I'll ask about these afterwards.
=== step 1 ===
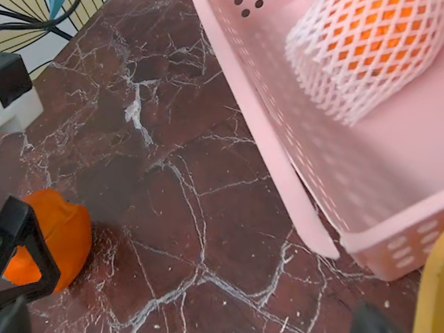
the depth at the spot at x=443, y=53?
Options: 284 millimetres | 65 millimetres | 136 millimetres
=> 284 millimetres
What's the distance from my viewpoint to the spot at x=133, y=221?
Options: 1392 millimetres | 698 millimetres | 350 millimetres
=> 350 millimetres
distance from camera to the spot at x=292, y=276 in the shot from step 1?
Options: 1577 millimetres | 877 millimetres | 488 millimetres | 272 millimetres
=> 272 millimetres
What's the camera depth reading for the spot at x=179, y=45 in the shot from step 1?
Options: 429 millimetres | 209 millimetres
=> 429 millimetres
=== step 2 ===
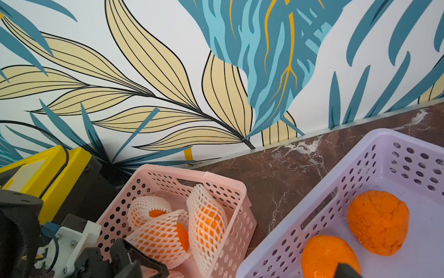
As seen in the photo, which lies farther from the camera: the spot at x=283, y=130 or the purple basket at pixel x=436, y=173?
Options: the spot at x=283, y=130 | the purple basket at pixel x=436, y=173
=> the spot at x=283, y=130
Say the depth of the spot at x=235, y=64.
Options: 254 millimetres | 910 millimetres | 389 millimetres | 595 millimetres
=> 389 millimetres
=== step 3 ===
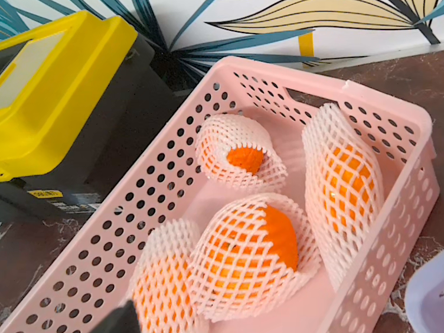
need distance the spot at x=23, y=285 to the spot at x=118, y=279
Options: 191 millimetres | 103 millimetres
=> 191 millimetres
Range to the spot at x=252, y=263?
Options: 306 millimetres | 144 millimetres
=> 306 millimetres
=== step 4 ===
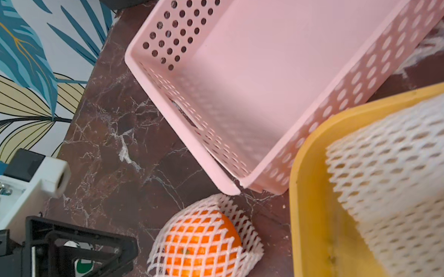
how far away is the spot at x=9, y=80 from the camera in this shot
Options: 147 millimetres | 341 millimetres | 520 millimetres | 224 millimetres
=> 520 millimetres
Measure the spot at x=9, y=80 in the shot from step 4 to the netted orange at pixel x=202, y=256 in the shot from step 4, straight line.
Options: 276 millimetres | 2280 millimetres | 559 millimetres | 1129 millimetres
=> 559 millimetres
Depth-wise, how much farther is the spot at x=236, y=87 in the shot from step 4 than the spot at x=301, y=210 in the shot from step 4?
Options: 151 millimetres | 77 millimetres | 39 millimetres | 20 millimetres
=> 151 millimetres
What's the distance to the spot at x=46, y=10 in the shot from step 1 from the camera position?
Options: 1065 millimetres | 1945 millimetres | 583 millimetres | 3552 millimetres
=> 583 millimetres
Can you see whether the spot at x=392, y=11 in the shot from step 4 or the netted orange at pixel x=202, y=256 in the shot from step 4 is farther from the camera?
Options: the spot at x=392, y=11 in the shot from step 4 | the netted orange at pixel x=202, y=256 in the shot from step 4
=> the netted orange at pixel x=202, y=256 in the shot from step 4
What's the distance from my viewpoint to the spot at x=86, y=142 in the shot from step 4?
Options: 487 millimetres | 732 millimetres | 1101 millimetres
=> 487 millimetres
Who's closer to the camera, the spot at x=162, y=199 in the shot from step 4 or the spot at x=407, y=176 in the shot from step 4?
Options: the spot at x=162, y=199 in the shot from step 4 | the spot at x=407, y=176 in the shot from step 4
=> the spot at x=407, y=176 in the shot from step 4
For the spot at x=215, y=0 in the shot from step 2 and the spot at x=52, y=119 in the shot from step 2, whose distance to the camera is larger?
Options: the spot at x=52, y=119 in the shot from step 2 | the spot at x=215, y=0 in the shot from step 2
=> the spot at x=52, y=119 in the shot from step 2
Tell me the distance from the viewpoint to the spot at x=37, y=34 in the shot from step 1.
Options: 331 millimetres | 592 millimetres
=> 592 millimetres
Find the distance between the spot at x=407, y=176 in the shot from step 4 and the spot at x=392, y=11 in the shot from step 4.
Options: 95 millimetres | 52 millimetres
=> 95 millimetres
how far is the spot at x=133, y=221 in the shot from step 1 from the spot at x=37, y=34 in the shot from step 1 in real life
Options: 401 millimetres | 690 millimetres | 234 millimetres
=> 401 millimetres
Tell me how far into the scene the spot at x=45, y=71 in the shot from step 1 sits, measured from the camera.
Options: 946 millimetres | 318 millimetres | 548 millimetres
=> 548 millimetres
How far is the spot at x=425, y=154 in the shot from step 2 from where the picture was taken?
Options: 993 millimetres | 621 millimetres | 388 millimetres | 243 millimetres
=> 243 millimetres
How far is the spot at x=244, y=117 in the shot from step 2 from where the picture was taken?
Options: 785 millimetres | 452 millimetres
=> 452 millimetres
